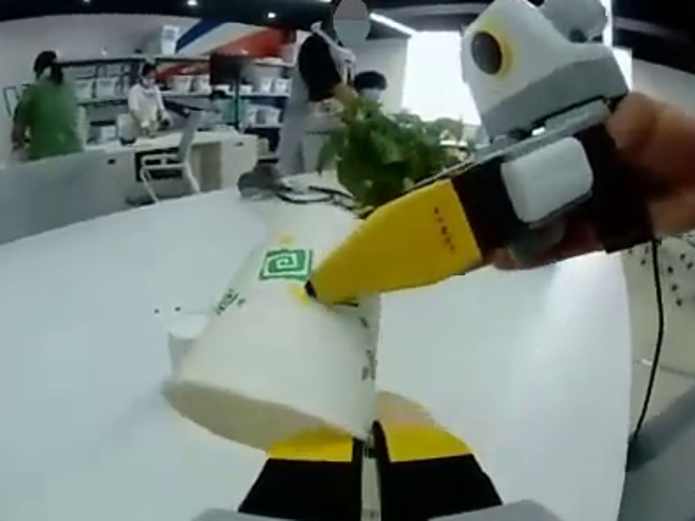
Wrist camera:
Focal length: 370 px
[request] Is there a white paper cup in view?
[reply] yes
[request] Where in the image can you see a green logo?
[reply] (x=274, y=269)
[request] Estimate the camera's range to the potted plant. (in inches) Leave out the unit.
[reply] 29.7
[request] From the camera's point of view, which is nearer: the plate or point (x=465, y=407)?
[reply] can't see any plate
